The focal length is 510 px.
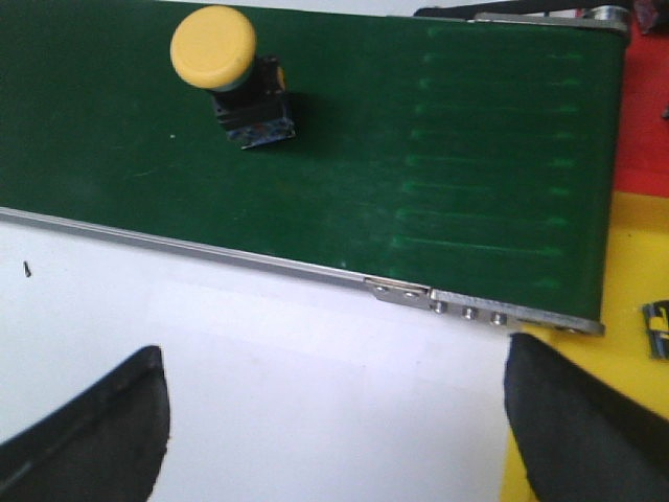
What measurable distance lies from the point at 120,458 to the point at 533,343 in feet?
0.269

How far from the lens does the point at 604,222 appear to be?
247mm

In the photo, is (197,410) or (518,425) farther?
(197,410)

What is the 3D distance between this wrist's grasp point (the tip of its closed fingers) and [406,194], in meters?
0.164

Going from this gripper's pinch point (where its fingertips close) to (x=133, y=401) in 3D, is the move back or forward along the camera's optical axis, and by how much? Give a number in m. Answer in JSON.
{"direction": "back", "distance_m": 0.021}

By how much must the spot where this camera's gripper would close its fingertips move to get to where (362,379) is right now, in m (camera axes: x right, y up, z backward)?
(0.016, -0.055, -0.202)

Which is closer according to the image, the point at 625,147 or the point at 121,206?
the point at 121,206

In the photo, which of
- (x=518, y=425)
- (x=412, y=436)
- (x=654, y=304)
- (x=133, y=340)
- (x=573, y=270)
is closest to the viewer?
(x=518, y=425)

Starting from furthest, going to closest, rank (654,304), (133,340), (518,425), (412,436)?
(133,340), (412,436), (654,304), (518,425)

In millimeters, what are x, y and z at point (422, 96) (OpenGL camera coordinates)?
(49, 76, -277)

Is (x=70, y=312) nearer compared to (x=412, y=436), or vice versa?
(x=412, y=436)

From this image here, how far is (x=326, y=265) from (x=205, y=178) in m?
0.086

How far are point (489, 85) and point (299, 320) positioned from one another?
0.181 meters

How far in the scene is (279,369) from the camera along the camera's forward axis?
0.330 m

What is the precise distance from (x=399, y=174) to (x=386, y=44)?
77 millimetres

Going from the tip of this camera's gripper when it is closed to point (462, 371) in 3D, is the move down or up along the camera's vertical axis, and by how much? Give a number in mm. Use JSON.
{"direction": "down", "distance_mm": 47}

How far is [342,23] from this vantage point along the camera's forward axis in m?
0.296

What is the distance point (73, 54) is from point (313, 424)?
0.275m

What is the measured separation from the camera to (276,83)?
24.6 centimetres

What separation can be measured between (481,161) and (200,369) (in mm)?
219

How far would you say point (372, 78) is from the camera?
0.285 m

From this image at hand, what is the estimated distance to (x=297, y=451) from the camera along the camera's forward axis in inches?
12.44

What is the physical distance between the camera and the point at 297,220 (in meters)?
0.274

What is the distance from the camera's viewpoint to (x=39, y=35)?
0.336m

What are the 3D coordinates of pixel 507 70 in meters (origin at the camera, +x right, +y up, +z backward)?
(0.093, 0.088, -0.272)

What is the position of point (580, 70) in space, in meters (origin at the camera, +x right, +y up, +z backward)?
(0.127, 0.086, -0.265)

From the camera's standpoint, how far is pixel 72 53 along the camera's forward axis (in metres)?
0.327
